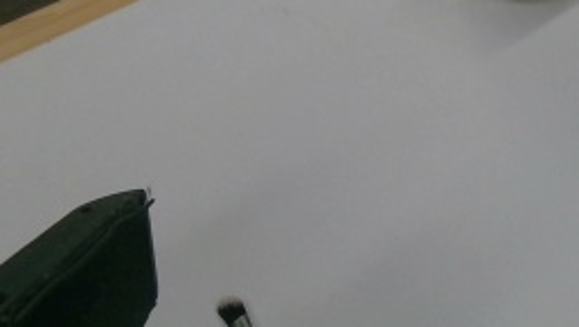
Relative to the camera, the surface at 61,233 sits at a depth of 8 centimeters.
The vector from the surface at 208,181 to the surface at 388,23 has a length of 17 centimeters.
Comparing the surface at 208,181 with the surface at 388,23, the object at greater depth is the surface at 388,23.
